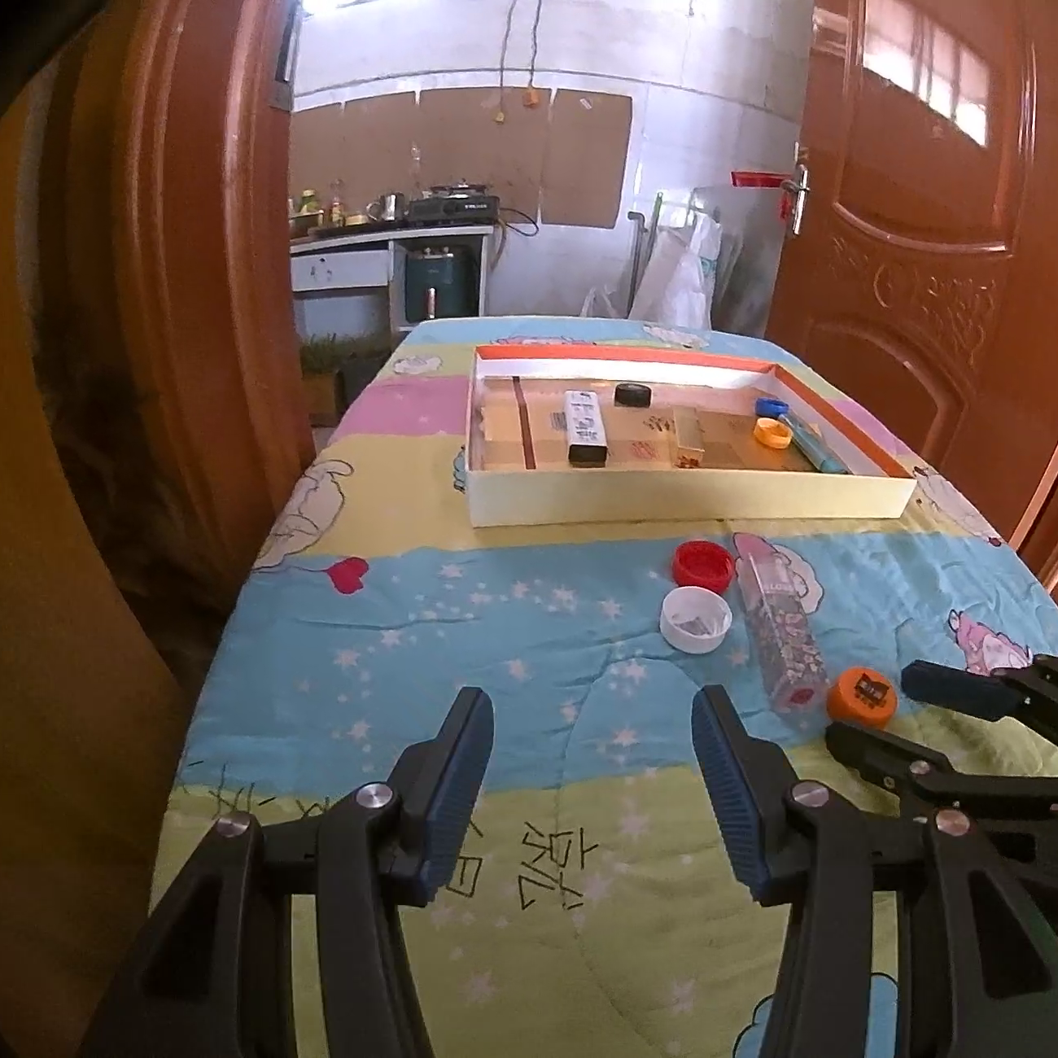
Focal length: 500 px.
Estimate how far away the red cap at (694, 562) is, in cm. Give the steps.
Actual size ≈ 3.1 cm
Endpoints: (673, 558), (733, 572)
Size in the image = √((733 - 673)² + (572 - 558)²) = 62 px
Depth = focal length × actual size / size in the image = 500 × 3.1 / 62 = 25.0 cm
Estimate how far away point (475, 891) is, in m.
0.12
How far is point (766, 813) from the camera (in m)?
0.07
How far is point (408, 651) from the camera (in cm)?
18.9
